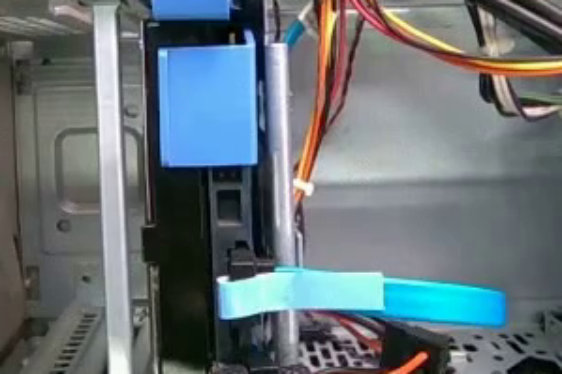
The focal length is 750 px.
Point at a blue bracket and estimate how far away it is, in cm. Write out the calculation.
Position in the image: (288, 288)
Endpoints: (216, 291), (504, 300)
Apparent span = sqrt((504 - 216)**2 + (300 - 291)**2) = 288 px
Actual span ~ 6.4 cm
Distance from the camera = focal length * actual span / apparent span = 750 * 6.4 / 288 = 16.7 cm
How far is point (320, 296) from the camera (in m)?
0.154
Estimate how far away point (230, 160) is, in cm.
16.2
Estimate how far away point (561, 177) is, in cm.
31.9
